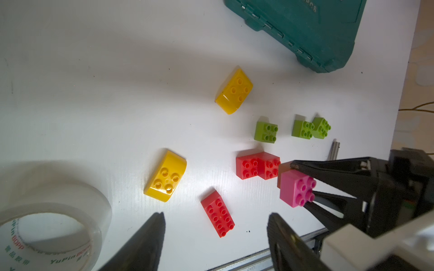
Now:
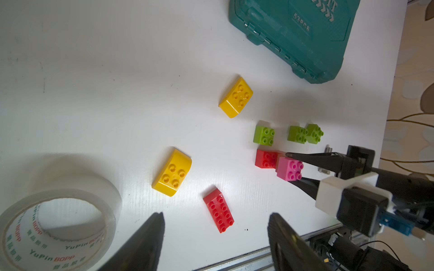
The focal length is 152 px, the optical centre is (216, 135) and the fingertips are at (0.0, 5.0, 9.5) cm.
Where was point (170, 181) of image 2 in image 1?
[163, 187]
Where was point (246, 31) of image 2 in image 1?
[244, 15]
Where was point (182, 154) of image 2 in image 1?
[176, 155]
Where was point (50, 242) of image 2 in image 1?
[34, 257]
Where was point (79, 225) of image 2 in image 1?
[65, 236]
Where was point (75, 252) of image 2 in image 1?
[61, 266]
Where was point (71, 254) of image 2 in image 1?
[57, 268]
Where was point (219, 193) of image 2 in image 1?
[218, 196]
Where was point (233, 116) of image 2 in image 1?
[231, 112]
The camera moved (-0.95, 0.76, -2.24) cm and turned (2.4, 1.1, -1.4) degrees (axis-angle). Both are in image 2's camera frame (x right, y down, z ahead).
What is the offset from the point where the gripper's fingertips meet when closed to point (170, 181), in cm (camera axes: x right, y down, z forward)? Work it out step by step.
In image 1: (163, 187)
Lens distortion: small
Without the rotation = (163, 187) rotated by (-2.4, -1.1, 1.4) degrees = (157, 193)
Disparity in x = 157 − 170 = -13 px
Pixels from centre = 157 − 216 = -59 px
Depth = (focal length × move right − pixels from centre × move ahead) ÷ disparity = (152 × (-0.95) − (-59) × (-2.24)) ÷ (-13) = (-144.4 − 132.16) ÷ (-13) = -276.56 ÷ (-13) = 21.3 cm
Right of the camera ≈ -6.5 cm
Down from the camera ≈ 6.1 cm
From the fingertips = (right, down, depth) − fingertips = (-6.5, 6.1, 21.3) − (0.0, 5.0, 9.5) = (-6.5, 1.1, 11.8) cm
Would the fingertips close on that exact spot? no
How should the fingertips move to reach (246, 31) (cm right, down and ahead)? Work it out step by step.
In image 1: (244, 15)
Lens distortion: small
Without the rotation = (244, 15) rotated by (-2.4, -1.1, 1.4) degrees = (243, 26)
Disparity in y = 26 − 31 = -5 px, too small to triangulate
Depth by eye ≈ 24.9 cm
Right of the camera ≈ 4.9 cm
Down from the camera ≈ -16.0 cm
From the fingertips = (right, down, depth) − fingertips = (4.9, -16.0, 24.9) − (0.0, 5.0, 9.5) = (4.9, -21.0, 15.4) cm
Would the fingertips close on that exact spot? no
